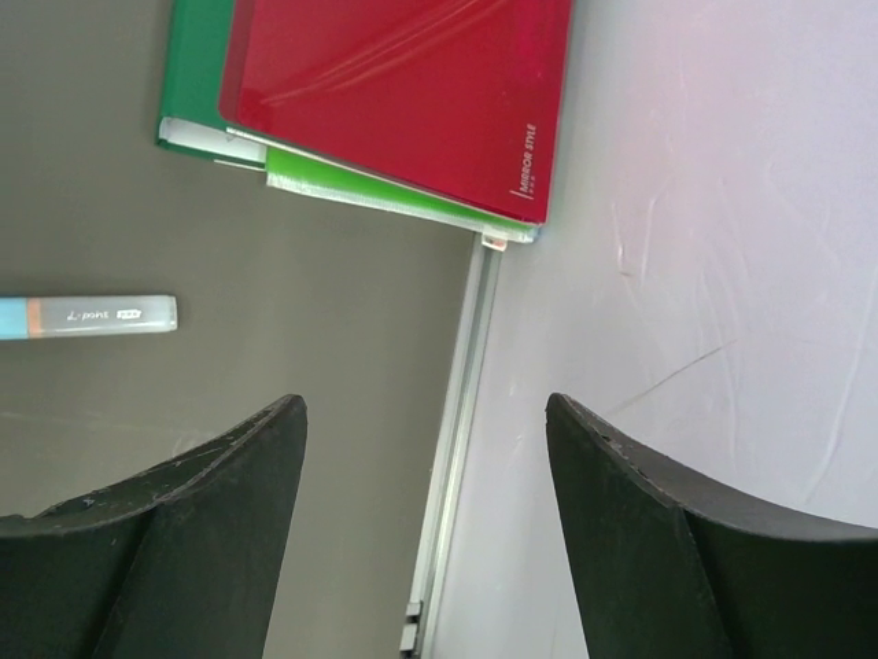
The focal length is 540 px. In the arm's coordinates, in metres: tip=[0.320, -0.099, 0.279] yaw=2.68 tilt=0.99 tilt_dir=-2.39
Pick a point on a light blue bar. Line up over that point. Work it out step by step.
Light blue bar: at (14, 308)
Where the gripper would land: (254, 371)
Gap right in the picture ≈ -0.136 m
Gap up in the picture ≈ 0.037 m
Picture right, in the arm's axes = (cos(yaw), sin(yaw)) = (cos(2.68), sin(2.68)) = (-0.895, 0.445)
Picture up, in the arm's axes = (-sin(yaw), cos(yaw)) = (-0.445, -0.895)
Move = gap right × picture right + gap up × picture up = -0.136 × (-0.895, 0.445) + 0.037 × (-0.445, -0.895) = (0.105, -0.094) m
Goal = tip + move = (0.320, -0.099) + (0.105, -0.094) = (0.425, -0.193) m
Distance to move = √(0.105² + (-0.094)²) = 0.141 m
Lined up before the move (within 0.02 m)? 0.141 ≥ 0.02, so no
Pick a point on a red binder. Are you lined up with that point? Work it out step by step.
Red binder: at (425, 95)
Where the gripper would land: (254, 371)
Gap right in the picture ≈ 0.097 m
Gap up in the picture ≈ 0.190 m
Picture right, in the arm's axes = (cos(yaw), sin(yaw)) = (cos(2.68), sin(2.68)) = (-0.895, 0.445)
Picture up, in the arm's axes = (-sin(yaw), cos(yaw)) = (-0.445, -0.895)
Move = gap right × picture right + gap up × picture up = 0.097 × (-0.895, 0.445) + 0.190 × (-0.445, -0.895) = (-0.171, -0.127) m
Goal = tip + move = (0.320, -0.099) + (-0.171, -0.127) = (0.149, -0.226) m
Distance to move = √((-0.171)² + (-0.127)²) = 0.213 m
Lined up (within 0.02 m)? 0.213 ≥ 0.02, so no
